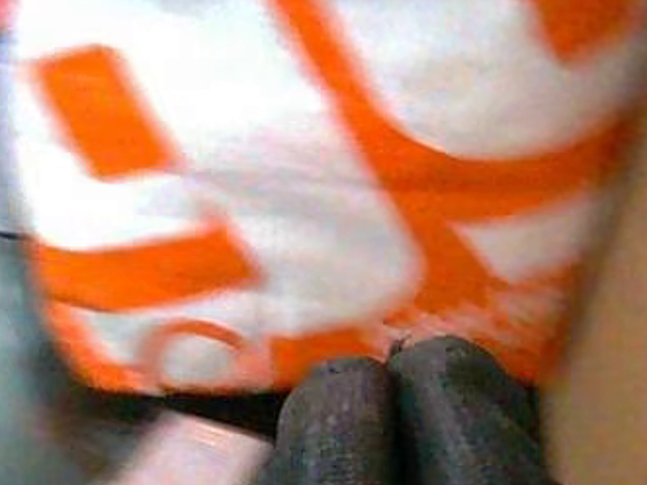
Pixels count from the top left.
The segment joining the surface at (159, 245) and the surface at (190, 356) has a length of 2.5 inches.
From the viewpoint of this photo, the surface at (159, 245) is 14.3 inches away.
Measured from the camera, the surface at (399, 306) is 14.8 inches away.
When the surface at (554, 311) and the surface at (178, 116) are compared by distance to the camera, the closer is the surface at (178, 116).
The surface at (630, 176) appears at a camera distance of 14.0 inches.
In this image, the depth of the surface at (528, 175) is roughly 13.6 inches.
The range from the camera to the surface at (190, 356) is 15.5 inches.
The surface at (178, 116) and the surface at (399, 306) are 5.3 inches apart.
